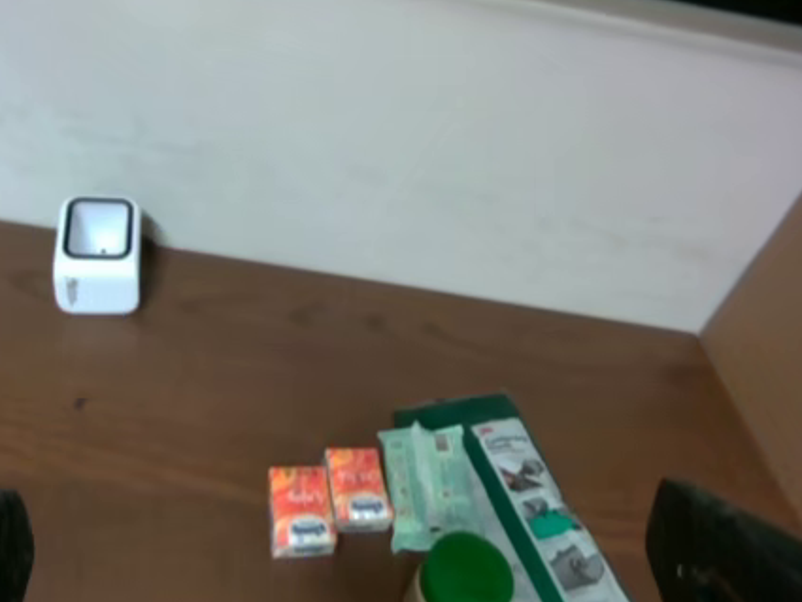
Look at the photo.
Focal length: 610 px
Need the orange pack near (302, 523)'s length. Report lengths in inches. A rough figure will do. 3
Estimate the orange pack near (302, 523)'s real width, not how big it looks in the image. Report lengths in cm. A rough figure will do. 5
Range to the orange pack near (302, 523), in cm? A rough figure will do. 52
